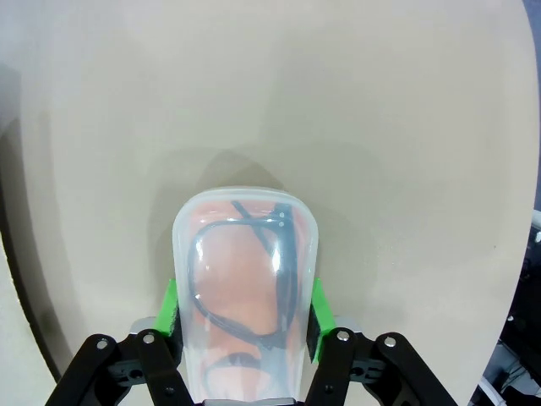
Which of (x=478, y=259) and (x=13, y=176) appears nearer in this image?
(x=13, y=176)

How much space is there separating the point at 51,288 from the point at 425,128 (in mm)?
235

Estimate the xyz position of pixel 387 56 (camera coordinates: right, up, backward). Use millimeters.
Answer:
(58, 75, -131)

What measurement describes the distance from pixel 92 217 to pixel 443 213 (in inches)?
7.51

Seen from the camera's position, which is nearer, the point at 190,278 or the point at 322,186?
the point at 190,278

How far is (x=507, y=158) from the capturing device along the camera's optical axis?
14.9 centimetres

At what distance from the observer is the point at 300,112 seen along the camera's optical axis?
13.7 centimetres

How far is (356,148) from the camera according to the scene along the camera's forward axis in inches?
5.61

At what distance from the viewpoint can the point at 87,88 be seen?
0.412 ft

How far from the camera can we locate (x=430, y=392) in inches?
2.73

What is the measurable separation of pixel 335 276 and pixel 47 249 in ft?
0.542

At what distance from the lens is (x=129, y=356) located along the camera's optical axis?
8.6 cm

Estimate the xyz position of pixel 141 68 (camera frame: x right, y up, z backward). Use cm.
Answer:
(-6.1, 6.6, -12.6)

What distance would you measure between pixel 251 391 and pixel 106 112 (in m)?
0.152

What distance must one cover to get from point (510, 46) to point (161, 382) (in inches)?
9.62

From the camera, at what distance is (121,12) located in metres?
0.117

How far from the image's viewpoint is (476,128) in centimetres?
14.3

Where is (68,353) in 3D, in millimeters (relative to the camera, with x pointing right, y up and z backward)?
(-141, -101, -165)

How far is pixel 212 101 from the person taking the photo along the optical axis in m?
0.133

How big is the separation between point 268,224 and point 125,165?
0.076 m

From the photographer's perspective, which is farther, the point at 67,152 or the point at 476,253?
the point at 476,253
